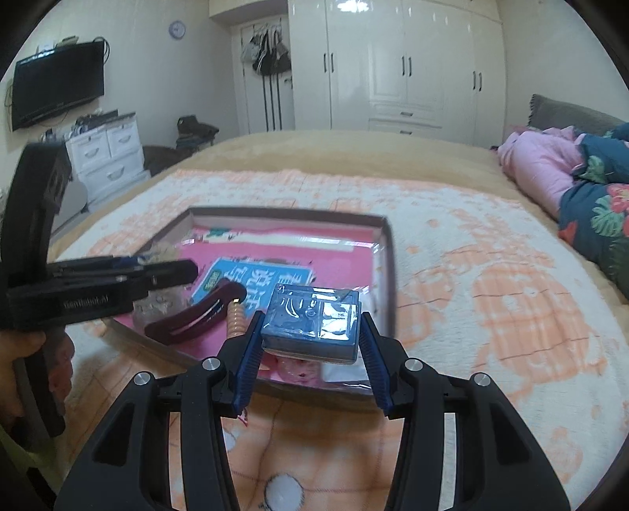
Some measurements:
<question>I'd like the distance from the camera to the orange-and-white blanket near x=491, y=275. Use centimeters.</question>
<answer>23.9 centimeters</answer>
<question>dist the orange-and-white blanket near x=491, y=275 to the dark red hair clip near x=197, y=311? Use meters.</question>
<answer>0.330 meters</answer>
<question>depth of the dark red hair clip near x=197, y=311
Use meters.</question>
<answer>0.193 meters</answer>
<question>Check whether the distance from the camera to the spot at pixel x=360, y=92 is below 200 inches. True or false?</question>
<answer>true</answer>
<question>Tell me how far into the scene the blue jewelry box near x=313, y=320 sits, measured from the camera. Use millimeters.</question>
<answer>103 millimeters</answer>
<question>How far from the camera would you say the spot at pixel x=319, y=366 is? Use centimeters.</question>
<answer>15.6 centimeters</answer>
